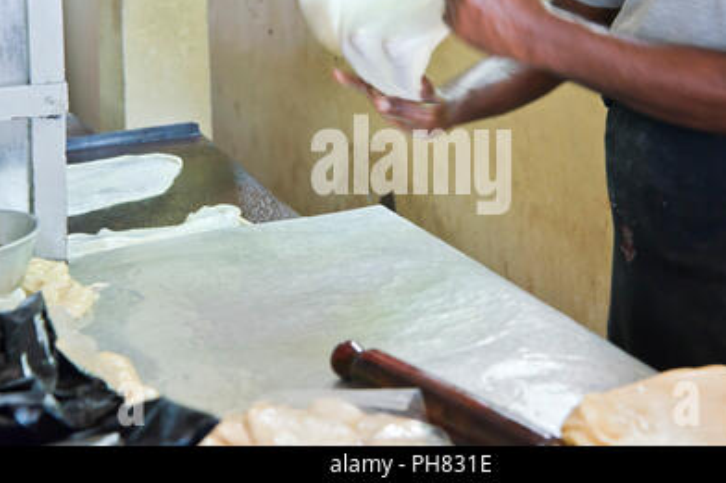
### Of point (706, 189) and point (32, 317), which one is farther from the camera? Reply in plain English.
My answer is point (706, 189).

### How far would I have to move to get from the wooden rolling pin at (438, 400) to the stretched dough at (400, 10) in a straight line? No need to be exact. Reply in plain English.
I get 0.5 metres.

### Tell me the distance from the camera to the wooden rolling pin at (438, 400). No need to be exact. Reply in plain English.
It's about 1.8 metres away.

### Tell me the distance between point (32, 317) and point (706, 189). No need to be exact. Reply in plain English.
Just about 0.9 metres.

### Depth of the stretched dough at (400, 10) from the viewer? No need to be exact. Reply in plain English.
It's 2.0 metres away.

